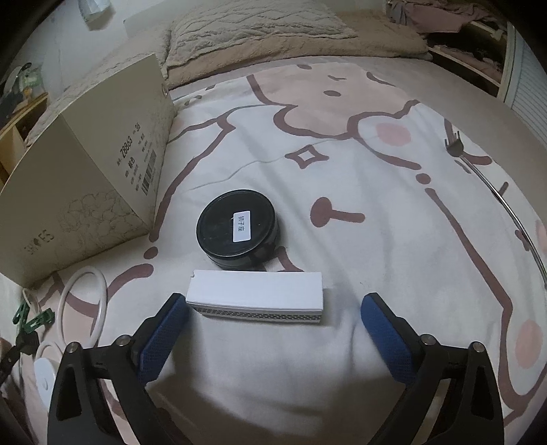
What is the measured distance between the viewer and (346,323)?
0.092 meters

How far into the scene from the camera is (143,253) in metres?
0.130

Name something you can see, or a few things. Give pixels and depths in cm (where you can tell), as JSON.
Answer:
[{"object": "beige shoe box", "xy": [79, 170]}, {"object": "black round tin", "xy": [237, 227], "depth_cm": 11.5}, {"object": "long white box", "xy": [256, 291], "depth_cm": 9.0}, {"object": "metal fork", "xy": [454, 147]}]

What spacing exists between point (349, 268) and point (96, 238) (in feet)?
0.605

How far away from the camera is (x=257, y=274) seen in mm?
95

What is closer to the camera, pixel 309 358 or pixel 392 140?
pixel 309 358

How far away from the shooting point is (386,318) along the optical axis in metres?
0.075

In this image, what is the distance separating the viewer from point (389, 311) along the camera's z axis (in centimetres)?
7.8

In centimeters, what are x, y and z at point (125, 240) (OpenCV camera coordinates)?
(-12.0, 0.4, 13.8)

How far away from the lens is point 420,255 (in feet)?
0.341

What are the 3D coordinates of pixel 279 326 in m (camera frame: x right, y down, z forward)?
(0.002, 0.044, 0.096)

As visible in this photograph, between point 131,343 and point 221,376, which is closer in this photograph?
point 131,343

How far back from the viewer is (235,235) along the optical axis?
4.43 inches

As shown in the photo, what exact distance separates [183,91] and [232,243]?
52.8 centimetres

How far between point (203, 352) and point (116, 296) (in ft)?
0.260

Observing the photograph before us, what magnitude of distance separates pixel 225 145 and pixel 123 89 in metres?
0.116

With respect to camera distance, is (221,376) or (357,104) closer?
(221,376)

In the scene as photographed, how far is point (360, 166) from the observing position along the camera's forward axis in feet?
0.489
